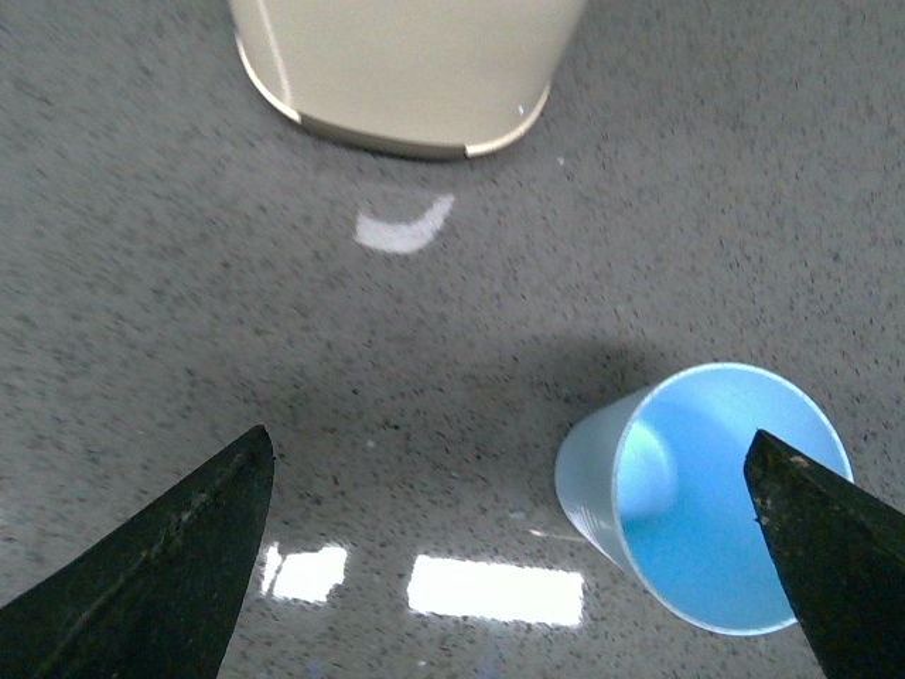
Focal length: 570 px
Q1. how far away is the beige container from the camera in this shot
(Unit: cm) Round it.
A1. 20

